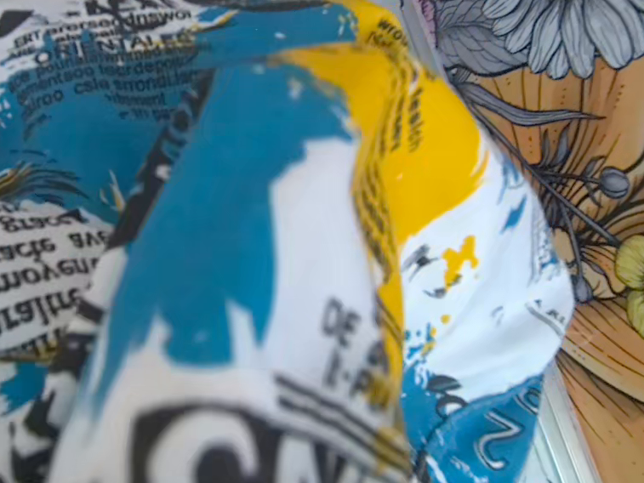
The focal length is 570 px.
1. Please determine whether the spot at pixel 608,422 is closer to the camera than the spot at pixel 555,271.
No
2. which of the spot at pixel 216,28 and the spot at pixel 429,133 does the camera see from farther away
The spot at pixel 216,28
3. I'd like to know which is nearer the camera: the spot at pixel 571,32 or the spot at pixel 517,349.
The spot at pixel 517,349
